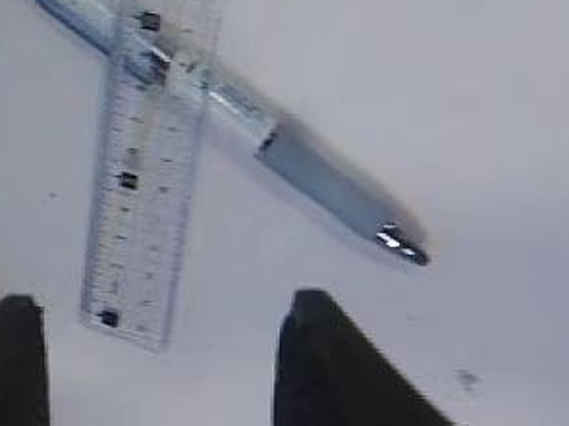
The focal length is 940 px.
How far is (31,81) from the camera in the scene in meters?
0.27

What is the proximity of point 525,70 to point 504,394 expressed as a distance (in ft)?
0.32

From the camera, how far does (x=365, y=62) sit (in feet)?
0.85

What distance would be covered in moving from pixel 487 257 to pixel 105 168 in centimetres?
11.1

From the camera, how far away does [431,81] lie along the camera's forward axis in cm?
25.9

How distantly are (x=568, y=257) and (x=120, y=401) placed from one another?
0.14 m

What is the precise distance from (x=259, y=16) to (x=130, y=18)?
3.6 centimetres

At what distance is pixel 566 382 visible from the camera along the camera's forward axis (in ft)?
0.94

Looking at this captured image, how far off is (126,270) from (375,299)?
7.5 cm

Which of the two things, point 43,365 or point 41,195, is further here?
point 41,195

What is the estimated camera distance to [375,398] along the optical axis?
0.09 meters

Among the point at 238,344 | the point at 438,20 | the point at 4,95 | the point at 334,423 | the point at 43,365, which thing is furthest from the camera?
the point at 238,344

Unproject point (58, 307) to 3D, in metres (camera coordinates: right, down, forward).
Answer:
(-0.072, 0.030, 0.299)

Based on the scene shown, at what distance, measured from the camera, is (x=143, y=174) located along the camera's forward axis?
27.4 centimetres

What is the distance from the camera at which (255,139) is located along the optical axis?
261mm

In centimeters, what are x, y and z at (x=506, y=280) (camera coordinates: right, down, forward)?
(6.1, 1.8, 27.8)

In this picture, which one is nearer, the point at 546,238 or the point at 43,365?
the point at 43,365

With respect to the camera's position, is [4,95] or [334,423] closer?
[334,423]

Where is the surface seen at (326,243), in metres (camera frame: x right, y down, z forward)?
(0.012, 0.009, 0.280)

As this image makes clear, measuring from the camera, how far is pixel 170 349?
11.78 inches

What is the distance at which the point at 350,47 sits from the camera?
0.846 feet

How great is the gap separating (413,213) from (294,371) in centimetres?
17.0

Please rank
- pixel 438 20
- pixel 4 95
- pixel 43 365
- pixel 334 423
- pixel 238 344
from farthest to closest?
pixel 238 344 → pixel 4 95 → pixel 438 20 → pixel 43 365 → pixel 334 423
